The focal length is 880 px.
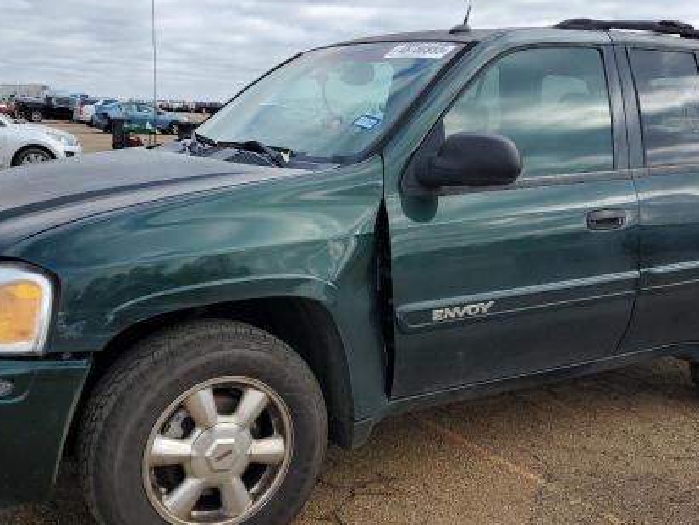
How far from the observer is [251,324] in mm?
2972

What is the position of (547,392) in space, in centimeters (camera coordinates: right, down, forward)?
(102, 67, 456)

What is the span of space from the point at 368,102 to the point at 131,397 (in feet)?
4.89

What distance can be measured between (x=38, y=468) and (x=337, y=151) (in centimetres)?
146

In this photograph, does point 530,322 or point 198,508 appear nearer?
point 198,508

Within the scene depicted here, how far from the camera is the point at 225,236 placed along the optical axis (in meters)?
2.67

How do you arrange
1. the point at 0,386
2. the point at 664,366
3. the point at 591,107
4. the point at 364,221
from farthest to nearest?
1. the point at 664,366
2. the point at 591,107
3. the point at 364,221
4. the point at 0,386

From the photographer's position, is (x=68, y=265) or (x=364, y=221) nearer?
(x=68, y=265)

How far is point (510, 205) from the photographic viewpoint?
3.21 m

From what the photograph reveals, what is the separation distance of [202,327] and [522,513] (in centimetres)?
140

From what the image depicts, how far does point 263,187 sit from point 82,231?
594 mm

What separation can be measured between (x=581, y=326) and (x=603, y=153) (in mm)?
705

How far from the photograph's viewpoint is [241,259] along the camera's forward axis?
8.78 feet

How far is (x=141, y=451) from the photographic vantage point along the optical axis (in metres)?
2.55

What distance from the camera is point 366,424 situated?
3040 mm

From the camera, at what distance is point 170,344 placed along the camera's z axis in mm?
2590

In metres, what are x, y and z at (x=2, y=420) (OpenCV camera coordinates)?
(-0.95, 0.43, 2.42)

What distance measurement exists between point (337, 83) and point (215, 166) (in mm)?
773

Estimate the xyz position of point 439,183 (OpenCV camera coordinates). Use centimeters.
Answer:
(30, -27, 299)

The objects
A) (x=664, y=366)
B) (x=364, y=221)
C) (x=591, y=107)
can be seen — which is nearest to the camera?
(x=364, y=221)

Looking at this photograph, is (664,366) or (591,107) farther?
(664,366)

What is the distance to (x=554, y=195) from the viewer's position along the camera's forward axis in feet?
11.0

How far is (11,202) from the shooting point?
2828mm
